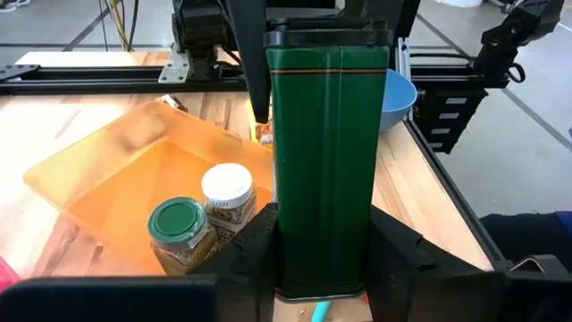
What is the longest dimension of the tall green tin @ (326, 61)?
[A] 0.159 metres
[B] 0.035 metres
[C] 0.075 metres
[C] 0.075 metres
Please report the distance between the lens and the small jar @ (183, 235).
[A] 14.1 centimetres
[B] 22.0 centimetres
[B] 22.0 centimetres
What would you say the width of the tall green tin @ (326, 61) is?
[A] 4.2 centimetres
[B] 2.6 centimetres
[B] 2.6 centimetres
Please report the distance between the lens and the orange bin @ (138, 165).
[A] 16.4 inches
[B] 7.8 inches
[A] 16.4 inches
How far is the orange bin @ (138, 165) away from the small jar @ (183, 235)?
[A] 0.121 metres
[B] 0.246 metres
[B] 0.246 metres
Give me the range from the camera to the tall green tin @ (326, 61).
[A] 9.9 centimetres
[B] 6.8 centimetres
[B] 6.8 centimetres
